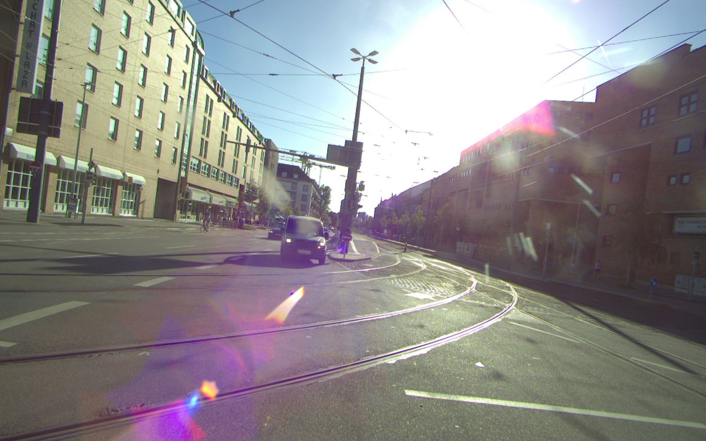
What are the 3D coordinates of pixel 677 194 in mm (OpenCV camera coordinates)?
(28215, -2161, 33289)

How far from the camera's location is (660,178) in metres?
35.2

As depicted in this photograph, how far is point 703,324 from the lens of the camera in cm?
1182

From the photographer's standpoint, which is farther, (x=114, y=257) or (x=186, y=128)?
(x=186, y=128)

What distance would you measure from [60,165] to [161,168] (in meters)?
14.5

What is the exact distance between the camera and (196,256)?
12629mm

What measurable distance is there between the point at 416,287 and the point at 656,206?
3520cm

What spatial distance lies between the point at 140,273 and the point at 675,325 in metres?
14.0

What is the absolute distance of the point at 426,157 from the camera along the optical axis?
20.1 m

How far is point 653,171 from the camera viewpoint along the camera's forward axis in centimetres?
3608

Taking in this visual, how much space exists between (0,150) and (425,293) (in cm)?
2478

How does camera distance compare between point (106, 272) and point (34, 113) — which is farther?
point (34, 113)

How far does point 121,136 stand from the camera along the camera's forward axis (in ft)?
106

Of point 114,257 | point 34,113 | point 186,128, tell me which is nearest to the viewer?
point 114,257

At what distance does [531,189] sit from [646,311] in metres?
41.4

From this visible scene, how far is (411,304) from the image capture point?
8.66 m

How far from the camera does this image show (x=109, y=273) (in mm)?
7757

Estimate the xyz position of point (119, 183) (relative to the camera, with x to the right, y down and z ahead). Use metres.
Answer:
(-20.09, -3.01, 32.83)

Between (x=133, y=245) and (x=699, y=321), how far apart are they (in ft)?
64.2

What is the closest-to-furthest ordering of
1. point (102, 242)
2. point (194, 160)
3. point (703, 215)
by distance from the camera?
point (102, 242)
point (703, 215)
point (194, 160)

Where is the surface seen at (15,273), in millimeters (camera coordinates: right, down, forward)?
(-6031, 921, 6784)

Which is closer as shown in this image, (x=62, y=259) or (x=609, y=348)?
(x=609, y=348)

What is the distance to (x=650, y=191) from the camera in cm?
3600
